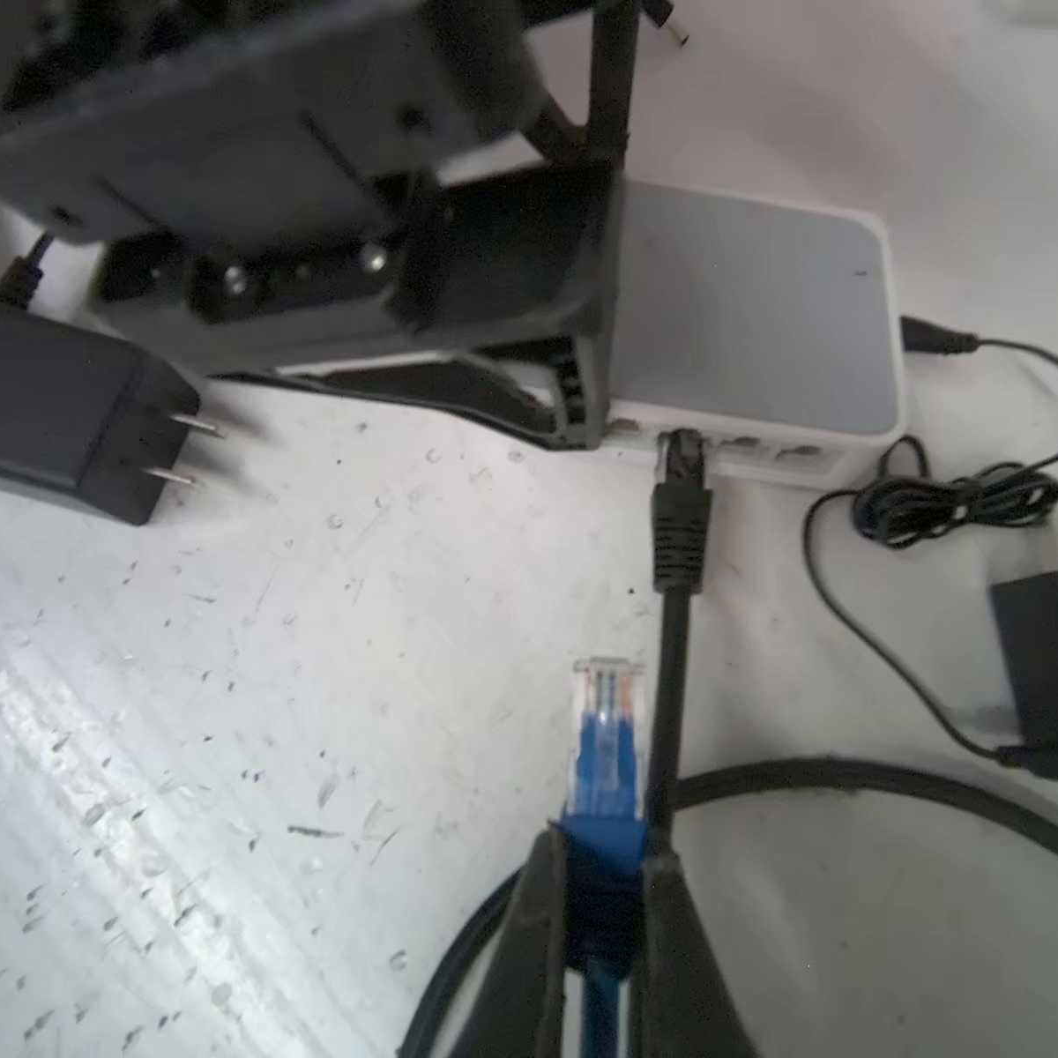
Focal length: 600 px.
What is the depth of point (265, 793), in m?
0.133
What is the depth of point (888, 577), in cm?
16.8
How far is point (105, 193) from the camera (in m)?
0.062
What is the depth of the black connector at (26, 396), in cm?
12.1
